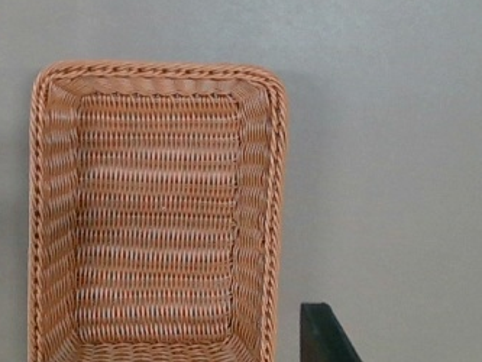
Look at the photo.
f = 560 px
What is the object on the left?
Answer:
A woven basket
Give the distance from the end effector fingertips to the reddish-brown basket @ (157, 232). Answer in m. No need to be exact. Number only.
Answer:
0.44
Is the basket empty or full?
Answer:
The basket is empty.
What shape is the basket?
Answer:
Rectangular with rounded corners
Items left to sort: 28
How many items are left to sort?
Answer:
28 items
